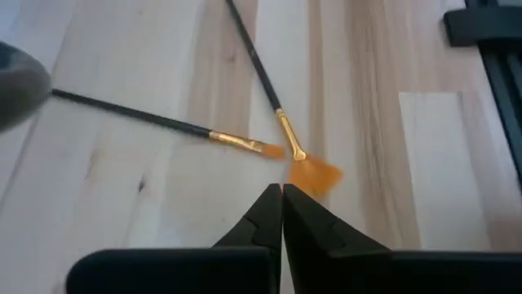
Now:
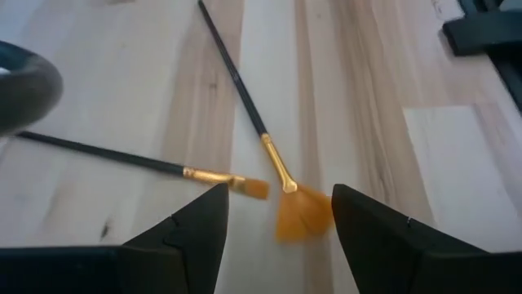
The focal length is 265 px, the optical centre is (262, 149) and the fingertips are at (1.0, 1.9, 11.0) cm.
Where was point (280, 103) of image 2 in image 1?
[293, 81]
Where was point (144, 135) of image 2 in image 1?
[170, 100]
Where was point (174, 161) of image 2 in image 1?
[200, 124]
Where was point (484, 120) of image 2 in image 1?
[465, 107]
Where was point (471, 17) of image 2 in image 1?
[471, 9]
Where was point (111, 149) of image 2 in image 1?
[141, 111]
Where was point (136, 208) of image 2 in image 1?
[168, 167]
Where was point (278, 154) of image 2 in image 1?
[290, 127]
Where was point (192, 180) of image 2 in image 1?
[217, 141]
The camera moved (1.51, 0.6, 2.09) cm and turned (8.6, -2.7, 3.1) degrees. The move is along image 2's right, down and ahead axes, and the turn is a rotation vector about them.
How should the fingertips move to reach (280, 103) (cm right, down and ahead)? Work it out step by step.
Match in image 1: (293, 81)
Lens distortion: small
With the camera's turn undone = (293, 81) rotated by (-8.6, 2.7, -3.1) degrees = (302, 120)
Shift in x = 302 - 280 = 22 px
Pixels from centre = 302 - 262 = 40 px
Depth = (focal length × move right - pixels from centre × move ahead) / shift = (265 × 1.51 - 40 × 2.09) / 22 = (400.15 - 83.6) / 22 = 316.55 / 22 = 14.4 cm
Right of the camera = (x - centre x) × depth / focal length = (280 - 262) × 14.4 / 265 = 1.0 cm
Down from the camera = (y - centre y) × depth / focal length = (103 - 149) × 14.4 / 265 = -2.5 cm
From the fingertips = (right, down, depth) - fingertips = (1.0, -2.5, 14.4) - (1.0, 1.9, 11.0) = (0.0, -4.4, 3.4) cm
If I closed now, would that point be between the fingertips? no
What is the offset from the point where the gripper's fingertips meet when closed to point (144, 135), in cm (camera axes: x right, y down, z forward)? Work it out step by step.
Match in image 1: (170, 100)
Lens distortion: small
With the camera's turn undone = (170, 100) rotated by (-8.6, 2.7, -3.1) degrees = (184, 145)
Shift in x = 184 - 144 = 40 px
Pixels from centre = 184 - 262 = -78 px
Depth = (focal length × move right - pixels from centre × move ahead) / shift = (265 × 1.51 - (-78) × 2.09) / 40 = (400.15 - (-163.02)) / 40 = 563.17 / 40 = 14.1 cm
Right of the camera = (x - centre x) × depth / focal length = (144 - 262) × 14.1 / 265 = -6.3 cm
Down from the camera = (y - centre y) × depth / focal length = (135 - 149) × 14.1 / 265 = -0.7 cm
From the fingertips = (right, down, depth) - fingertips = (-6.3, -0.7, 14.1) - (1.0, 1.9, 11.0) = (-7.3, -2.6, 3.1) cm
If I closed now, would that point be between the fingertips? no
